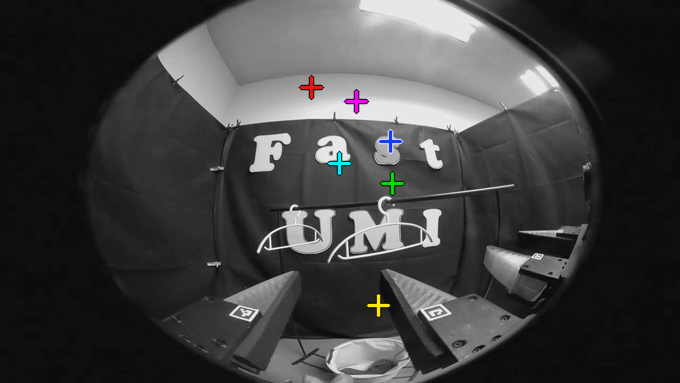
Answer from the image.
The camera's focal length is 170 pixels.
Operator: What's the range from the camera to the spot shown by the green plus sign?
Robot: 1119 mm
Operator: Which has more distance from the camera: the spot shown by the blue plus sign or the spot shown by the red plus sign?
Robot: the spot shown by the red plus sign
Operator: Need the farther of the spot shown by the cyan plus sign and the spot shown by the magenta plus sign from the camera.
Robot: the spot shown by the magenta plus sign
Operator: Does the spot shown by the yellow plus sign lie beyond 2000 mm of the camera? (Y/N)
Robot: N
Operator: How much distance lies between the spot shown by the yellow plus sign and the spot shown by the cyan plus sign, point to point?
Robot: 1137 mm
